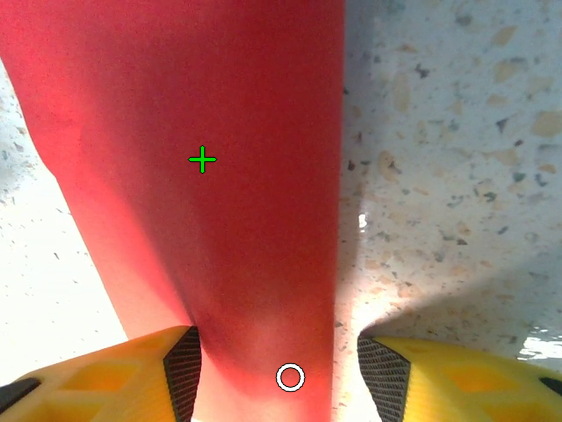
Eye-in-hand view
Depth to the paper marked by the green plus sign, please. 7.2 cm
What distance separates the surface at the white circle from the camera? 9.7 cm
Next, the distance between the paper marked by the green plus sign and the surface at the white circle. 6.6 cm
